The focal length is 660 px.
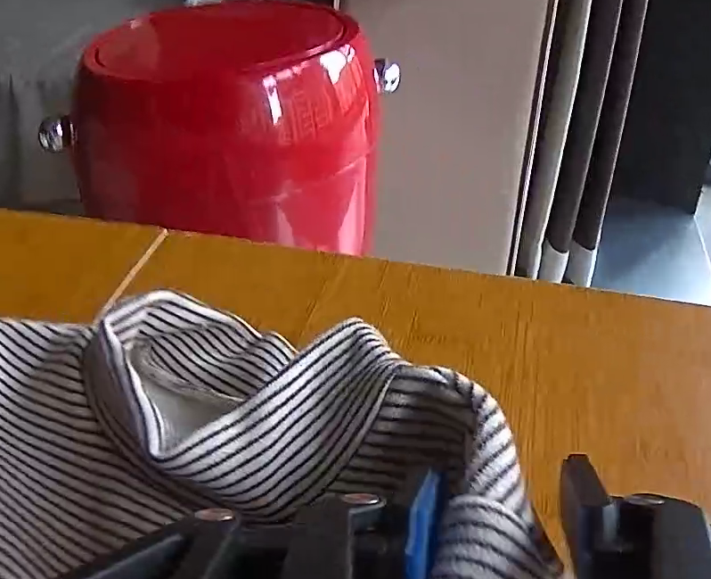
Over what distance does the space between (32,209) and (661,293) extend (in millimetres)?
1058

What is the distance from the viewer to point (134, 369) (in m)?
0.167

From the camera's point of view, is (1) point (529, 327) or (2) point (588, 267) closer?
(1) point (529, 327)

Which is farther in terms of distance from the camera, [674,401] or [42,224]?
[42,224]

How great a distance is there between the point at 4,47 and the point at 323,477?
101.6cm

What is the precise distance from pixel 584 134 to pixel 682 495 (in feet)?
2.576

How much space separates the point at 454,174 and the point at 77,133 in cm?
43.1

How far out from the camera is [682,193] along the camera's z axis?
4.162ft

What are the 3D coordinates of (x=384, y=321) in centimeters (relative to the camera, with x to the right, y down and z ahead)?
(1.1, 1.3, 26.4)

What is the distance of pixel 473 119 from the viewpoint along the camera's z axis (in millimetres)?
707

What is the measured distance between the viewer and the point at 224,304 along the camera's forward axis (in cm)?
27.5

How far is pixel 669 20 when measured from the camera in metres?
1.027

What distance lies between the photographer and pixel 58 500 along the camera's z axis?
159mm

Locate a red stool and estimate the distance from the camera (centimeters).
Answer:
[230,137], 44.1 centimeters

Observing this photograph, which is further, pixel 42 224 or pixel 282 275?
pixel 42 224

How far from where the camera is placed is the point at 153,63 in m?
0.450

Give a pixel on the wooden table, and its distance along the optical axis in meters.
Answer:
(582, 351), 0.247 meters

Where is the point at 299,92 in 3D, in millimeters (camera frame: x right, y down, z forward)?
(-42, -136, 451)

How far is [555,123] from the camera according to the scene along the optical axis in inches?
32.88
